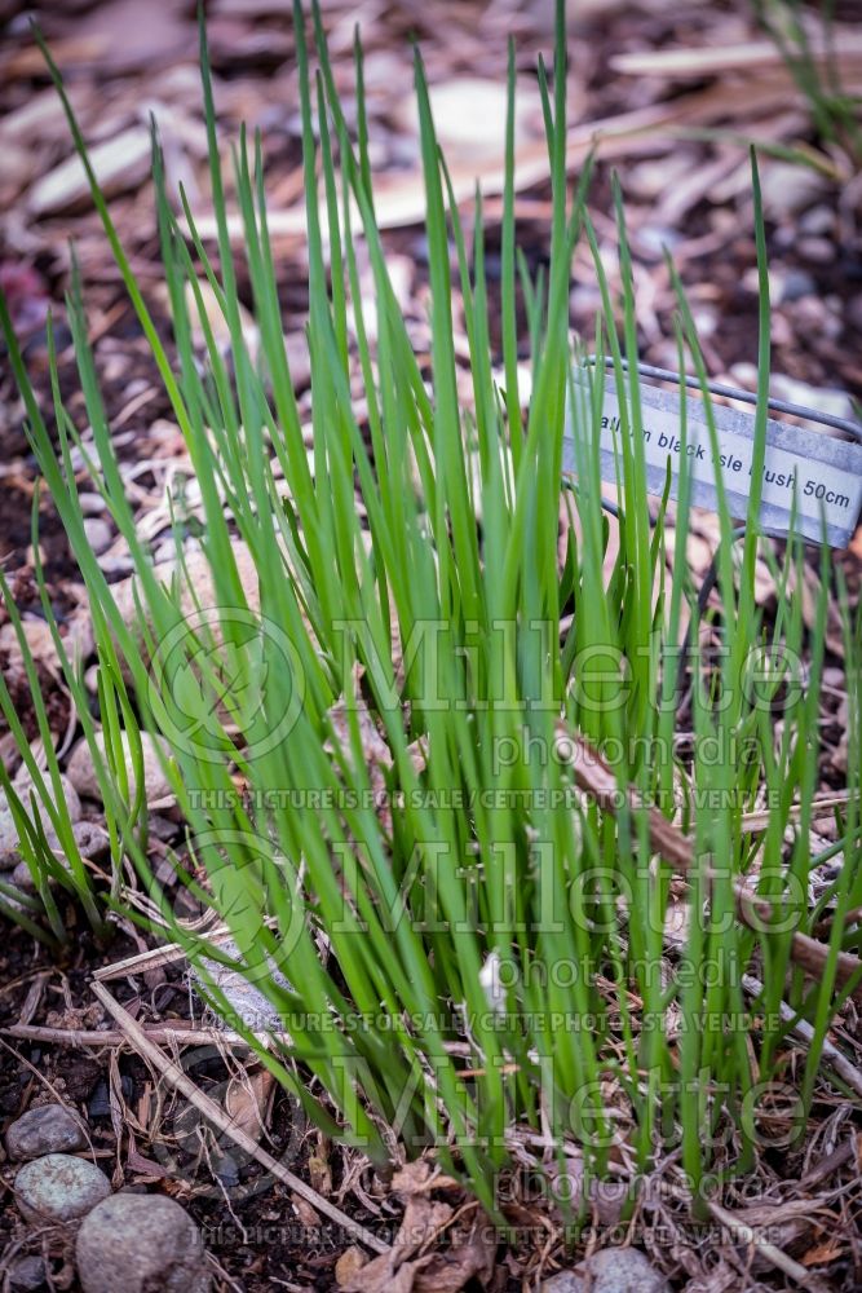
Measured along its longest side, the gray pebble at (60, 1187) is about 27 mm.
